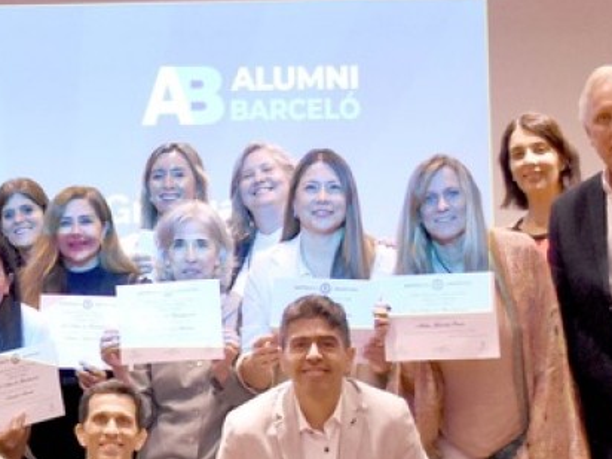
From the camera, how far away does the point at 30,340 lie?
462cm

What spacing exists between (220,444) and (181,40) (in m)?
4.36

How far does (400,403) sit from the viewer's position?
13.7 ft

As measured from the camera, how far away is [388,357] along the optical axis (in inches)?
173

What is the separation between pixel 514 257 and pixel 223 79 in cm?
389

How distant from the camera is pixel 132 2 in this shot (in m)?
8.26

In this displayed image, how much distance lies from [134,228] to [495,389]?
3777 millimetres

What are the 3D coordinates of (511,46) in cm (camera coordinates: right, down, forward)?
(116, -106, 871)

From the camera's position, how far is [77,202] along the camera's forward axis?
4.93 metres

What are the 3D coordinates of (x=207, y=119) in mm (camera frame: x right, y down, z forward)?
(-568, -628, 8110)

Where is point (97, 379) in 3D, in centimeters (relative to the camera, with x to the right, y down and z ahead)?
(-69, 50, 468)

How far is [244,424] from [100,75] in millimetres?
4351

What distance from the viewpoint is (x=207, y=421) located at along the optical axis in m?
4.74

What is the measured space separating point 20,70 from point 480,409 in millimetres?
4436

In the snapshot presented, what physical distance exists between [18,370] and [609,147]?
1.92m

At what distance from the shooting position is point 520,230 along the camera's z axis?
5.01m

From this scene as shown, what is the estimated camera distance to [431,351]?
14.2ft

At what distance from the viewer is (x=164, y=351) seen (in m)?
4.47

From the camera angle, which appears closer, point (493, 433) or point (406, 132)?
point (493, 433)
